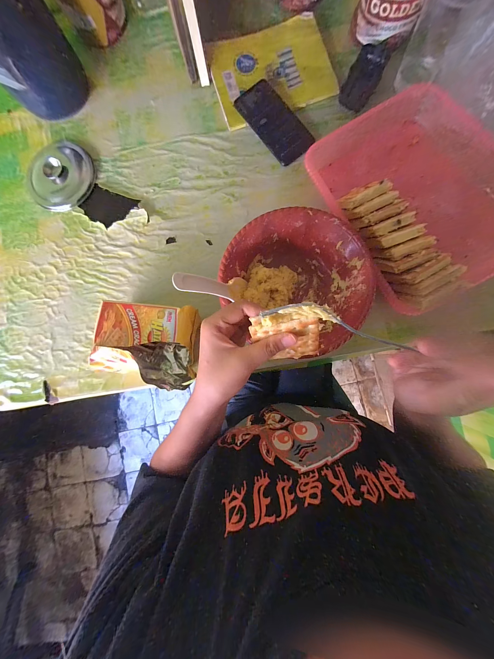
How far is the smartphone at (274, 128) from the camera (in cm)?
39.7
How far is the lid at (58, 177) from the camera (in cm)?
41.7
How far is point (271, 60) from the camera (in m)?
0.398
